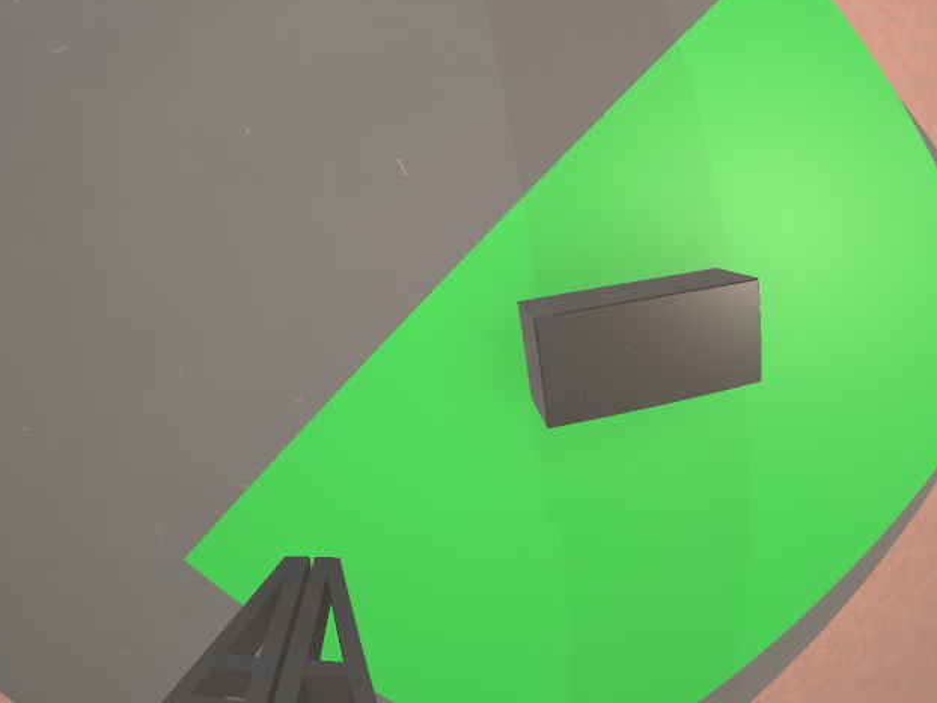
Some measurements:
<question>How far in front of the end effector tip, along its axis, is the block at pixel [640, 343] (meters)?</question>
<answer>0.105 meters</answer>
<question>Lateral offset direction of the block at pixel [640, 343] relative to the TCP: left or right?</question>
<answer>Right</answer>
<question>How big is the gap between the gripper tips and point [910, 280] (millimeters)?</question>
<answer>307 millimeters</answer>
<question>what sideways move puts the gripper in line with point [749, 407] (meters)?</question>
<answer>0.169 meters right</answer>
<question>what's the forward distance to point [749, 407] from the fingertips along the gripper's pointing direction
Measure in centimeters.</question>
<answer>13.9 centimeters</answer>
